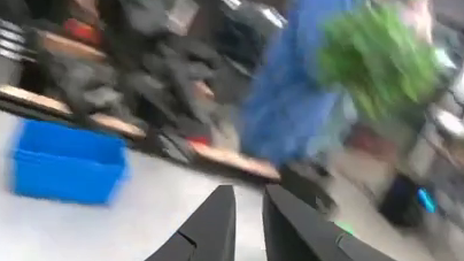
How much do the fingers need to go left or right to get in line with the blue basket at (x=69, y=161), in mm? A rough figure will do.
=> Left 212 millimeters
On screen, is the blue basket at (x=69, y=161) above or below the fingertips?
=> Above
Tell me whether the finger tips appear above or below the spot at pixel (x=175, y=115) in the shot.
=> Below
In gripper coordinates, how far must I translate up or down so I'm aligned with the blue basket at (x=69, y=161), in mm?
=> Down 141 millimeters
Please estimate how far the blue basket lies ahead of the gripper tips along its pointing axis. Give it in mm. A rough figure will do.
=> 355 millimeters
